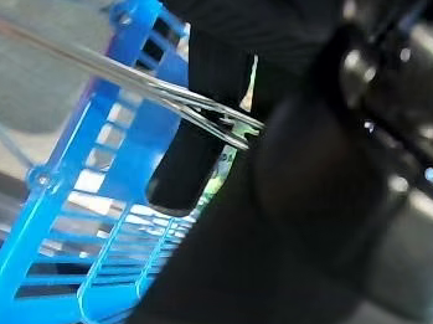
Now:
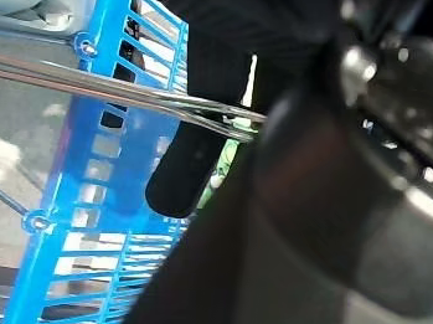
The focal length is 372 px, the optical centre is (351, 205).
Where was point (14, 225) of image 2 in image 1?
[37, 142]
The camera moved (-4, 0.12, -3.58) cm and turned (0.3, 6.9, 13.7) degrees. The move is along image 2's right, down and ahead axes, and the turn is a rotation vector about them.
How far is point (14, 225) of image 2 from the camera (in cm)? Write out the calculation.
Same point in image 1: (37, 142)
Lens distortion: small
With the camera's turn undone = (37, 142) rotated by (-0.3, -6.9, -13.7) degrees = (-55, 228)
Parallax in x = -55 − 14 = -69 px
Pixels from centre = -55 − 351 = -406 px
Depth = (focal length × move right − pixels from centre × move ahead) / parallax = (372 × (-4) − (-406) × (-3.58)) / (-69) = (-1488 − 1453.48) / (-69) = -2941.48 / (-69) = 42.6 cm
